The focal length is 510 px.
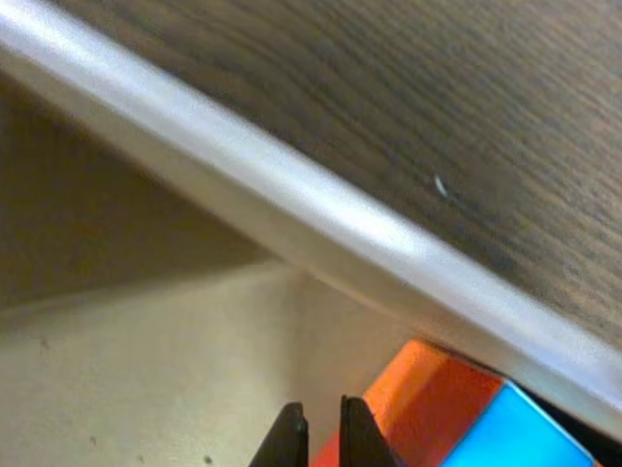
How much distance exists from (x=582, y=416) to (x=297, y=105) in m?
0.126

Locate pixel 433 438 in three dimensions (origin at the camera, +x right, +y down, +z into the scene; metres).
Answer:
(0.027, 0.045, 0.110)

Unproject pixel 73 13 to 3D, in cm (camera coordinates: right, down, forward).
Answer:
(-6.4, -5.9, 13.6)

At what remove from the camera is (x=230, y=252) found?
0.138 metres

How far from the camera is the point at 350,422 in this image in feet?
0.269

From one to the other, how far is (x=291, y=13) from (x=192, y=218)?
65mm

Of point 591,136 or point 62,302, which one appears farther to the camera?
point 591,136

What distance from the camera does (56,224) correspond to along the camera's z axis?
0.132m

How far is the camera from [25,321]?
12.9cm

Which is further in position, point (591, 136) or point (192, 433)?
point (591, 136)

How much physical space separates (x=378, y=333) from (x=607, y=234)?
7.9 cm

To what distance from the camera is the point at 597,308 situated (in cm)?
15.4

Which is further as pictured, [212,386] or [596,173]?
[596,173]

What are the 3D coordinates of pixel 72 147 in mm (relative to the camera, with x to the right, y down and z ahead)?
(-63, -23, 133)

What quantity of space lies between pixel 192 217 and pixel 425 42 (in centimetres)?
8.5

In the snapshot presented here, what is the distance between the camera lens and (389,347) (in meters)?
0.143

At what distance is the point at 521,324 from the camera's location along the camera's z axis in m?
0.149

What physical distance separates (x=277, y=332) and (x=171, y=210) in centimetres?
4.4

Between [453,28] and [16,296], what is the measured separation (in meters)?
0.143

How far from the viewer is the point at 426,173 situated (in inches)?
5.79

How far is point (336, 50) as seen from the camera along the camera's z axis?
14.5 centimetres
